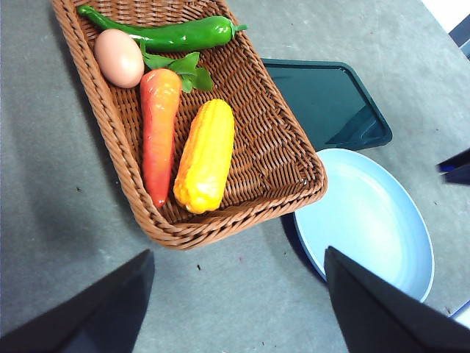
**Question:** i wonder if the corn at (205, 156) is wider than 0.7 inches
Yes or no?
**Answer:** yes

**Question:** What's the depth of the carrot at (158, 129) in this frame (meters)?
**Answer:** Roughly 0.307 meters from the viewpoint.

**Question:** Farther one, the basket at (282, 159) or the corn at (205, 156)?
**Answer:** The basket is further away.

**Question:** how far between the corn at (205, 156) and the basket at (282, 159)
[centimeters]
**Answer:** Close to 10.2 centimeters.

